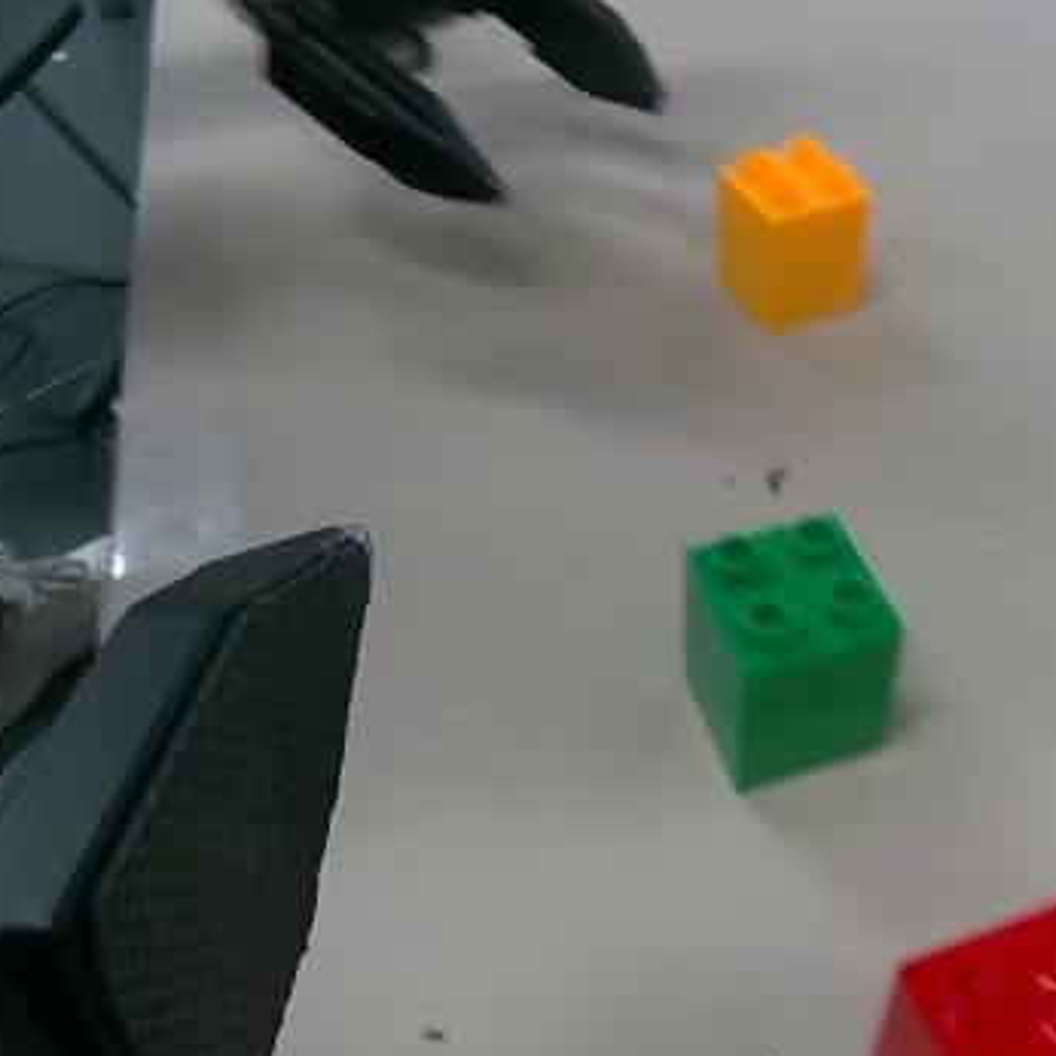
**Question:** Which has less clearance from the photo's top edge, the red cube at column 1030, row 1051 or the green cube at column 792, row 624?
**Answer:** the green cube

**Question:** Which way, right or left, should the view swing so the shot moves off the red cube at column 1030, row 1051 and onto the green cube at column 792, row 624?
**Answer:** left

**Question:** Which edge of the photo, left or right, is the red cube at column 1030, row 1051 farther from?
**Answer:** left

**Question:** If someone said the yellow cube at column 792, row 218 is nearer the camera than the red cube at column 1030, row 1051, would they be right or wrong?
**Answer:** wrong

